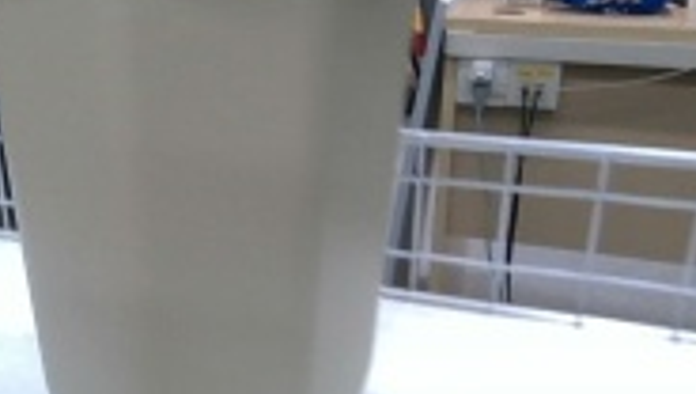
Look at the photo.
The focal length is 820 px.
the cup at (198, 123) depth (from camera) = 12.8 centimeters.
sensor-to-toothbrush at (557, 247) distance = Can't see any toothbrush.
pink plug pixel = Not in the image.
